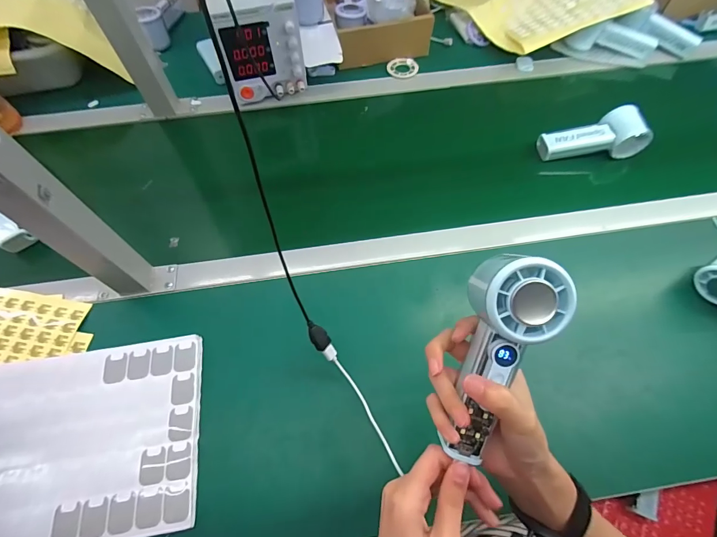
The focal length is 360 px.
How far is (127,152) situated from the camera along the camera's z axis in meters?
0.92

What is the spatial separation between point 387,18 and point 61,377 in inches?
28.34

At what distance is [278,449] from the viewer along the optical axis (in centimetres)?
39.1

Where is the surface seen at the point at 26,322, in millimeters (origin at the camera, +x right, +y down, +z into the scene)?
(-416, 68, 455)

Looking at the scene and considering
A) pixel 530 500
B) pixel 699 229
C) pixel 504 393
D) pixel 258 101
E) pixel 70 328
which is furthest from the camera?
pixel 258 101

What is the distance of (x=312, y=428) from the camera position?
1.310 ft

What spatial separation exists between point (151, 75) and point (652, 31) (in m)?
0.92

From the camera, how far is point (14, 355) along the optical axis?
17.30 inches

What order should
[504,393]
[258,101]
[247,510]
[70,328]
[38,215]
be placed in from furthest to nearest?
[258,101] > [70,328] > [247,510] > [38,215] > [504,393]

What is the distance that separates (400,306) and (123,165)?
2.819ft

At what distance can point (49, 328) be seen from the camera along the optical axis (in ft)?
1.49

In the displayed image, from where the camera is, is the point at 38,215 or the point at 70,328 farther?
the point at 70,328

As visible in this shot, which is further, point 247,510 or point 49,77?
point 49,77

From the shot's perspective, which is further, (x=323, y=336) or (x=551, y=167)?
(x=551, y=167)

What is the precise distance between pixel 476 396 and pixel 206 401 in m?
0.32

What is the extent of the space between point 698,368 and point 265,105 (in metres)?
0.75

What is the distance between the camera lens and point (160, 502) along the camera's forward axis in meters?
0.36

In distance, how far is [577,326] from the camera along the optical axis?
443mm

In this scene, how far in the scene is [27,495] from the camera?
1.219 ft

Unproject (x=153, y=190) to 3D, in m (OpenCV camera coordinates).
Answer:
(-0.601, -0.229, 1.066)

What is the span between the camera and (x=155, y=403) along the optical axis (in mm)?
405

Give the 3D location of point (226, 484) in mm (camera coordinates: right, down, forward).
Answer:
(-136, 223, 375)

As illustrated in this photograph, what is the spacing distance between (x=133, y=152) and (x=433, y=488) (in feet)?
3.37
